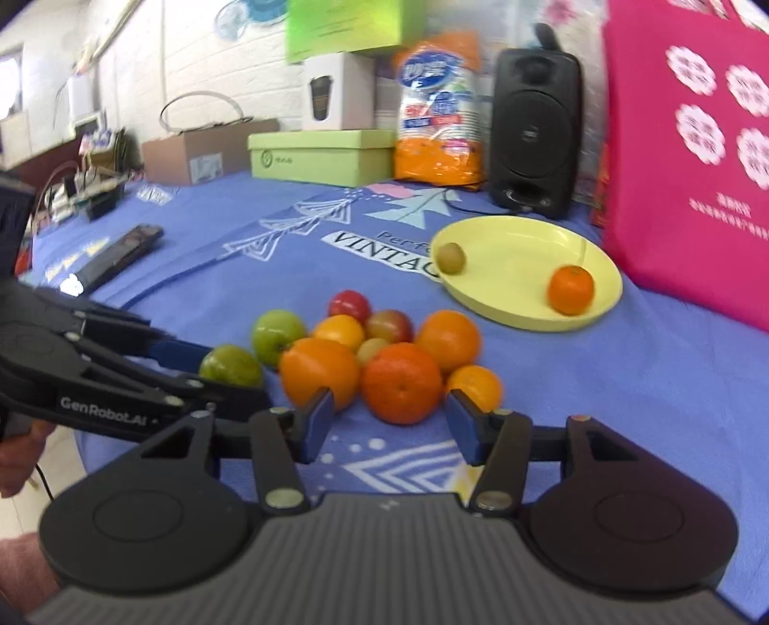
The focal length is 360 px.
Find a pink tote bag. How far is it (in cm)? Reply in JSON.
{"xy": [687, 229], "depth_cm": 25.9}
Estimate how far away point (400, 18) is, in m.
0.43
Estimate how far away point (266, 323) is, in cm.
21.3
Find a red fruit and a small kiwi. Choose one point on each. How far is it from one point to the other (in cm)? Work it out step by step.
Red fruit: at (348, 302), depth ≈ 24.9 cm
Small kiwi: at (450, 256), depth ≈ 31.0 cm
Gap across the image ≈ 9.2 cm
Depth gap = 31.0 - 24.9 = 6.1 cm
Straight-line distance = sqrt(gap across the image^2 + depth gap^2) = sqrt(9.2^2 + 6.1^2) = 11.0 cm
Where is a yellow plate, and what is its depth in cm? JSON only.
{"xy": [514, 255], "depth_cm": 35.1}
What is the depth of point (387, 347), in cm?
18.2
